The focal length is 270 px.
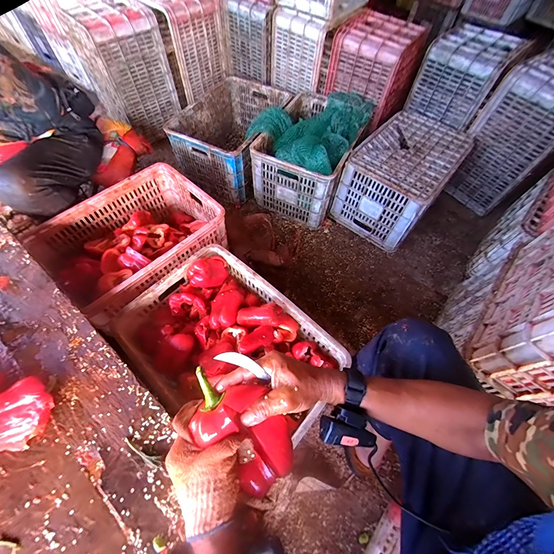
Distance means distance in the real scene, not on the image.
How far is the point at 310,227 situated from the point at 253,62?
955mm

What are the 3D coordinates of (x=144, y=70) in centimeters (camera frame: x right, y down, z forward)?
(-60.7, -95.0, 122.3)

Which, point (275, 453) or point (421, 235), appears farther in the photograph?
point (421, 235)

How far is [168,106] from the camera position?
4.569 ft

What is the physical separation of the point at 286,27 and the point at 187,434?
5.169 feet

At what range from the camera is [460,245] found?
1.183m

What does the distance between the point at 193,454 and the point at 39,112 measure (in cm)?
106.9

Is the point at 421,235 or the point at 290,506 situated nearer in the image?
the point at 290,506

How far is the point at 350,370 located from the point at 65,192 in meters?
0.964

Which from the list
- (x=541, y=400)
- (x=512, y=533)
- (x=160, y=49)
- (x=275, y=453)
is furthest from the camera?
(x=160, y=49)

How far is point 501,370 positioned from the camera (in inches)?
22.62

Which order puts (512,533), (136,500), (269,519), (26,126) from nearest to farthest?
(512,533) < (136,500) < (269,519) < (26,126)

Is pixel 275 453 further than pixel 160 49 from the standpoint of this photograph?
No

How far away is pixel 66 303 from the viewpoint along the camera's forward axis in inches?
23.37

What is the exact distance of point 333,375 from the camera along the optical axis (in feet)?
1.212

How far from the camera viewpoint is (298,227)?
1.194 meters

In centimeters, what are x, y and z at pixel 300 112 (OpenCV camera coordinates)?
(11.6, -80.3, 129.9)

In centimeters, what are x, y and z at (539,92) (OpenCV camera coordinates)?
(91.2, -63.9, 92.4)

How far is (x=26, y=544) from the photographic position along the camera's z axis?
0.393 meters

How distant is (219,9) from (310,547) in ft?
7.063

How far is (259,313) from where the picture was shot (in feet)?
2.129

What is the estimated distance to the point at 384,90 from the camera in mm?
1113

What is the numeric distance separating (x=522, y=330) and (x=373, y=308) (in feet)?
1.674
